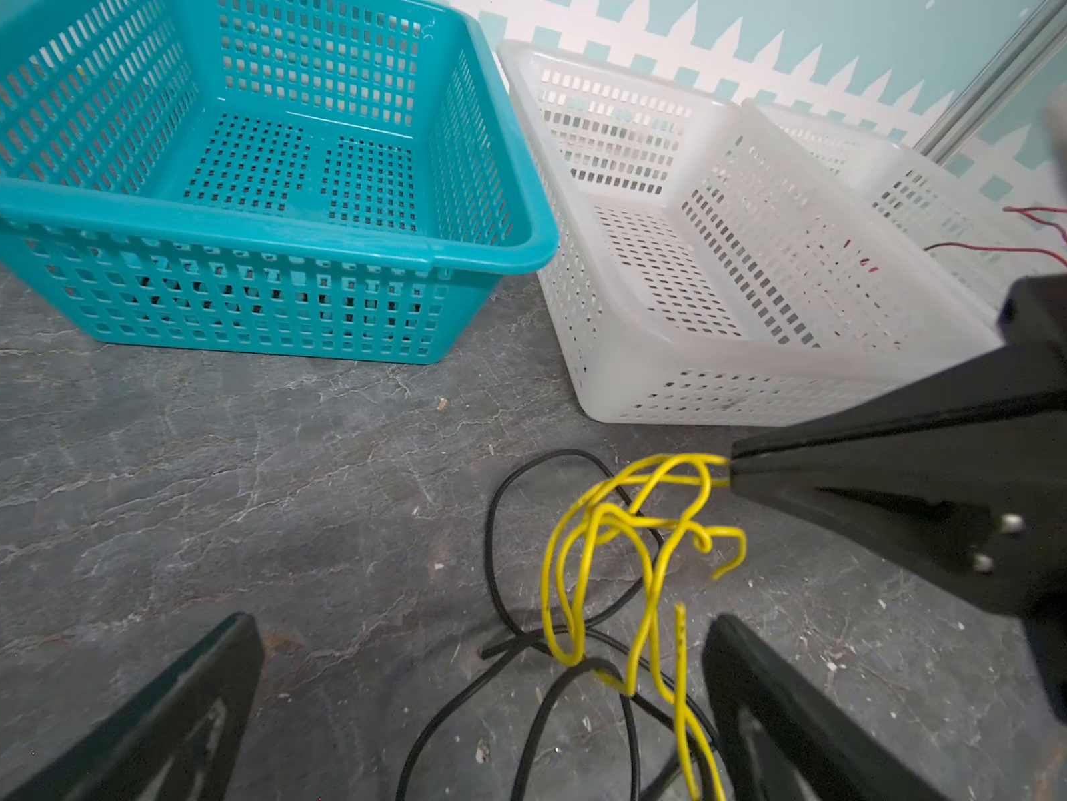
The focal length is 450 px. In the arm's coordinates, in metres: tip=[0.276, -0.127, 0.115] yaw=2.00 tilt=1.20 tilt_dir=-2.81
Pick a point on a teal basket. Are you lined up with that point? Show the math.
Teal basket: at (255, 176)
Where the gripper would land if lowered straight down: (406, 722)
Offset right in the picture ≈ -0.154 m
Offset up in the picture ≈ 0.326 m
Picture right, in the arm's axes = (cos(yaw), sin(yaw)) = (cos(2.00), sin(2.00)) = (-0.416, 0.909)
Picture up, in the arm's axes = (-sin(yaw), cos(yaw)) = (-0.909, -0.416)
Move = offset right × picture right + offset up × picture up = -0.154 × (-0.416, 0.909) + 0.326 × (-0.909, -0.416) = (-0.232, -0.276) m
New position = tip + move = (0.276, -0.127) + (-0.232, -0.276) = (0.044, -0.403) m
Distance to move = √((-0.232)² + (-0.276)²) = 0.361 m
Lined up (within 0.02 m)? 0.361 ≥ 0.02, so no
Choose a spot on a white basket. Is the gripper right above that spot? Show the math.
White basket: at (744, 302)
Where the gripper would land if lowered straight down: (406, 722)
Offset right in the picture ≈ 0.270 m
Offset up in the picture ≈ 0.293 m
Picture right, in the arm's axes = (cos(yaw), sin(yaw)) = (cos(2.00), sin(2.00)) = (-0.416, 0.909)
Picture up, in the arm's axes = (-sin(yaw), cos(yaw)) = (-0.909, -0.416)
Move = offset right × picture right + offset up × picture up = 0.270 × (-0.416, 0.909) + 0.293 × (-0.909, -0.416) = (-0.379, 0.124) m
New position = tip + move = (0.276, -0.127) + (-0.379, 0.124) = (-0.103, -0.003) m
Distance to move = √((-0.379)² + 0.124²) = 0.399 m
Lined up (within 0.02 m)? 0.399 ≥ 0.02, so no
